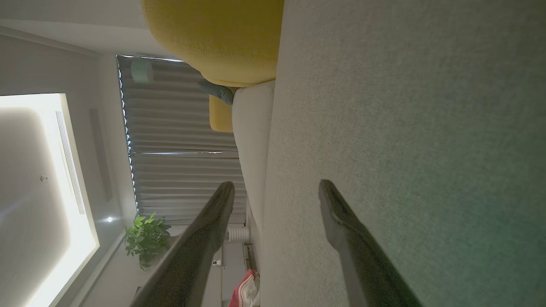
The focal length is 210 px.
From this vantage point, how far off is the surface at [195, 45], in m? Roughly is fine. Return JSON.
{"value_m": 0.5}
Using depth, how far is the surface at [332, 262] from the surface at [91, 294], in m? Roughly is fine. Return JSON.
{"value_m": 3.9}
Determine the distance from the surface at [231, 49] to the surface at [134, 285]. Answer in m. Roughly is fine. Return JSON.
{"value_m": 3.6}
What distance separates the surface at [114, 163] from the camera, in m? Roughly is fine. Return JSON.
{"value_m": 3.5}
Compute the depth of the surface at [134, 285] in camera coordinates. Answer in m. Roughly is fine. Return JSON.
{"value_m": 2.9}
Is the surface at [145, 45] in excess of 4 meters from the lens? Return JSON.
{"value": false}
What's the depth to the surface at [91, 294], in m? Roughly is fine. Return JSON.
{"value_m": 2.7}
